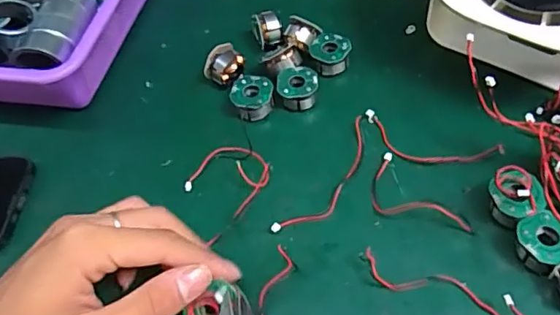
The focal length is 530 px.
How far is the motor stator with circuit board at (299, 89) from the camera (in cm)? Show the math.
Endpoints: (300, 66), (300, 112)
True size ≈ 3.6 cm
Size in pixels = 112 - 66 = 46 px
Distance from the camera = focal length · true size / size in pixels = 530 · 3.6 / 46 = 41.5 cm
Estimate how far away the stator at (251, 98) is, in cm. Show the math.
Endpoints: (251, 75), (251, 122)
True size ≈ 3.7 cm
Size in pixels = 122 - 75 = 47 px
Distance from the camera = focal length · true size / size in pixels = 530 · 3.7 / 47 = 41.7 cm
